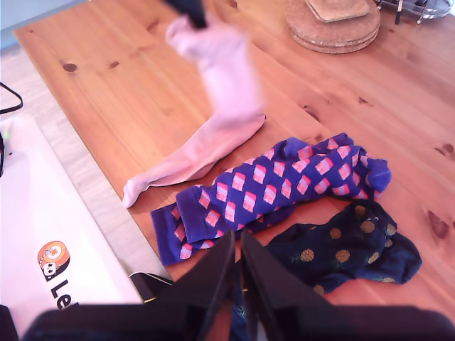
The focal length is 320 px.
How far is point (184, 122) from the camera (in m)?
0.53
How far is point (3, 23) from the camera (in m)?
1.68
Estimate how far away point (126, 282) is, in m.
0.38
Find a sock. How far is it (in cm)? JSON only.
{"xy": [254, 195], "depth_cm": 39.0}
